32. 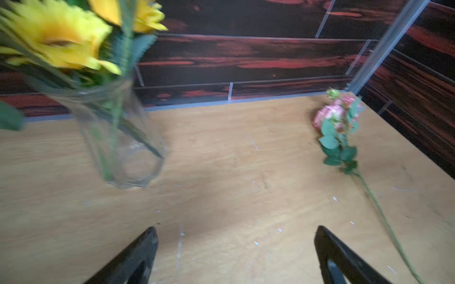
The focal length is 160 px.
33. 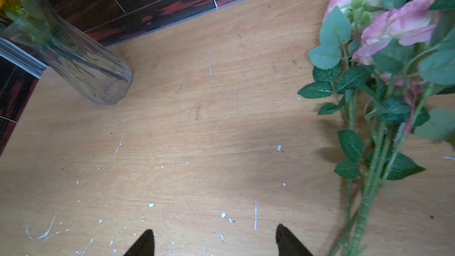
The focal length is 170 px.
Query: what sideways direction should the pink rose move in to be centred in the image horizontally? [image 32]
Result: Left.
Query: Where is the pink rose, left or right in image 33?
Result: Right.
